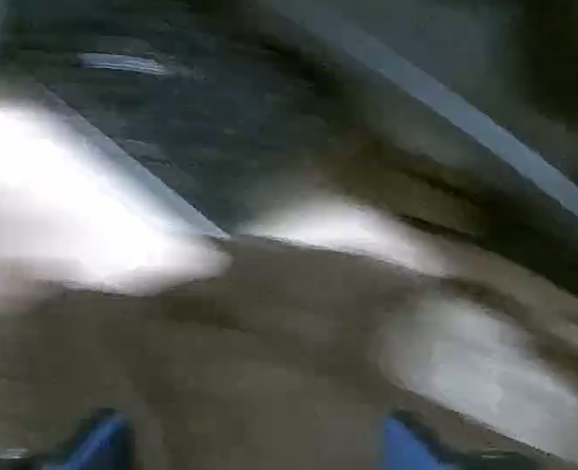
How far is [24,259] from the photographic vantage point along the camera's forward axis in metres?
0.242

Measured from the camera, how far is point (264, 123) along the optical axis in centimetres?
33.7

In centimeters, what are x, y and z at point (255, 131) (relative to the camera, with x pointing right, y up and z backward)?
(-1.7, 5.3, -33.3)

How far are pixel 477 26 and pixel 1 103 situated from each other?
242mm

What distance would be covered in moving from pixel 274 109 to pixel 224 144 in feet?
0.122

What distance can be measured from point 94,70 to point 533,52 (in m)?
0.224

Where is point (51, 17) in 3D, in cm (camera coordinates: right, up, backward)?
(-13.8, 12.9, -35.1)

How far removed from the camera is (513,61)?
0.271 meters

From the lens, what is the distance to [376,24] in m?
0.309

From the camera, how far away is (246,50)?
360mm

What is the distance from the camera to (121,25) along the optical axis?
0.357 metres

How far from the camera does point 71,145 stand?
0.312 m

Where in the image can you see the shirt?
(245, 342)

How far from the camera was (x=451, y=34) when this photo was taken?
0.287 metres

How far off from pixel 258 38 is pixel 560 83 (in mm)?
177
